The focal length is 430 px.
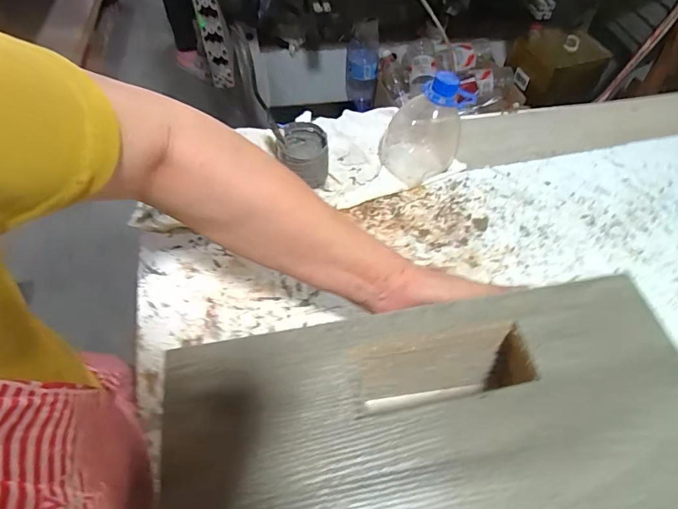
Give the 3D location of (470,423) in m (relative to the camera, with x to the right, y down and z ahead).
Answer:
(0.088, 0.113, 0.278)

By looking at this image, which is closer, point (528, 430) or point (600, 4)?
point (528, 430)

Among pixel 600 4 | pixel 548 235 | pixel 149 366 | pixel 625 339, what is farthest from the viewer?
pixel 600 4

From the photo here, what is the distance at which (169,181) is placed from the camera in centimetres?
28.5

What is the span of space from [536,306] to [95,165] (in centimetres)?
31.1

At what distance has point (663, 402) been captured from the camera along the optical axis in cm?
28.5

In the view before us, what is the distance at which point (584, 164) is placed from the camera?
23.70 inches

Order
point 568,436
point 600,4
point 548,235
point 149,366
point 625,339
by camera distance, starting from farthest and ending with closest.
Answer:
point 600,4 > point 548,235 > point 149,366 > point 625,339 > point 568,436

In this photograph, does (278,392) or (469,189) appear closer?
(278,392)

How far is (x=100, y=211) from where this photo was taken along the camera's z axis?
172.5 cm

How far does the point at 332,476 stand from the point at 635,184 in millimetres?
580

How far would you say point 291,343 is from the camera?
1.021ft

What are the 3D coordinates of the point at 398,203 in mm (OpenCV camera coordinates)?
(79, -67, 556)

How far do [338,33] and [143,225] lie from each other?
129.8 centimetres

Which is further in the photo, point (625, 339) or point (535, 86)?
point (535, 86)

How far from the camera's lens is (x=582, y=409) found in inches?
11.22

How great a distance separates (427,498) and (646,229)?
0.490 m

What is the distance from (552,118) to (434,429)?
59.6 centimetres

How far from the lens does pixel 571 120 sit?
0.662 meters

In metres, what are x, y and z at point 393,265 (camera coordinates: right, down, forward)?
(0.044, 0.008, 0.336)

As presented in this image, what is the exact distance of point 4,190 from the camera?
205 millimetres

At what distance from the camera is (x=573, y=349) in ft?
1.014

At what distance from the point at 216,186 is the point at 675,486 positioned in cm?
35.6
